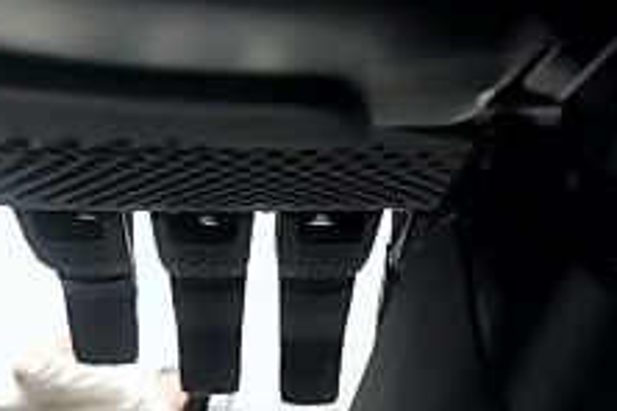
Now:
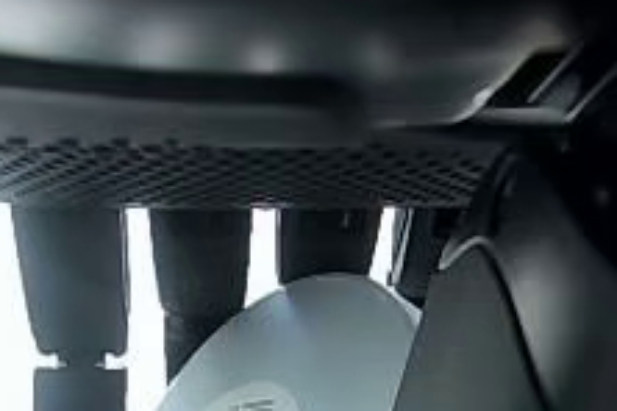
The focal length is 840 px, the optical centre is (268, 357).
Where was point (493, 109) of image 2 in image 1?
on the gripper
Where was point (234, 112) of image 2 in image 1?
on the gripper
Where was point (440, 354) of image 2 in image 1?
on the gripper
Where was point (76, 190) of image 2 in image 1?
on the gripper
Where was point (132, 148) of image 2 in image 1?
on the gripper
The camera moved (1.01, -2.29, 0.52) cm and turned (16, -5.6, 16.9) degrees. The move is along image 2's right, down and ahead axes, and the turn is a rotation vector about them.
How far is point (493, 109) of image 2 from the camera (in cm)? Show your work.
Same point in image 1: it moves with the camera, so can't triangulate
Depth by eye ≈ 6.2 cm
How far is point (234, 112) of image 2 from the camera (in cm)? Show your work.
Same point in image 1: it moves with the camera, so can't triangulate
Depth by eye ≈ 6.0 cm
